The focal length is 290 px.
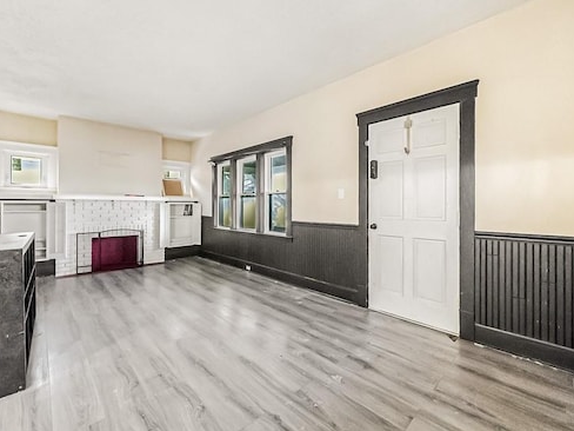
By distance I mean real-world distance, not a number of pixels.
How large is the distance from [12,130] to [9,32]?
11.0ft

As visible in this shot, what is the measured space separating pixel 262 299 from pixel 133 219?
3720mm

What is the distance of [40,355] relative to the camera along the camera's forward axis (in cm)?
266

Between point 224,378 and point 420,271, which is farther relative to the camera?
point 420,271

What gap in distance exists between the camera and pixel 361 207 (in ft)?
11.2

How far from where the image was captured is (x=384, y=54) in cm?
297

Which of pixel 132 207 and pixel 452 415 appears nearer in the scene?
pixel 452 415

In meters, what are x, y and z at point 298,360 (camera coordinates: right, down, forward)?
(0.11, 1.13, 2.34)

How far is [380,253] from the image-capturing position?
330cm

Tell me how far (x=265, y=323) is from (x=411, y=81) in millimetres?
2949

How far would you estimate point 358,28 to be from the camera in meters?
2.53

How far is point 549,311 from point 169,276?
512cm

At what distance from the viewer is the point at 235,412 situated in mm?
1811

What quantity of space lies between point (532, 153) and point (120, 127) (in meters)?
6.77

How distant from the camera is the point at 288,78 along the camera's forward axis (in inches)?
144

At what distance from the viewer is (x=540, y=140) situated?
2.06 m

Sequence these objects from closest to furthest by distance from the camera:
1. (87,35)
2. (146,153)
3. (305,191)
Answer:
(87,35) < (305,191) < (146,153)

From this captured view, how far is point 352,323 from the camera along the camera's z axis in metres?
3.01

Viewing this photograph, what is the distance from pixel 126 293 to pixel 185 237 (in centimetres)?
278

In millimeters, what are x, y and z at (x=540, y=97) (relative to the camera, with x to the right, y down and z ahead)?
(2000, -931, 2044)

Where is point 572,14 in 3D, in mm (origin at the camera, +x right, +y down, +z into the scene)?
(2109, -1481, 1867)

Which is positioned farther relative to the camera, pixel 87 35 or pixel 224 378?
pixel 87 35

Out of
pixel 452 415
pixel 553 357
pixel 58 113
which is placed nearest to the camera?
pixel 452 415
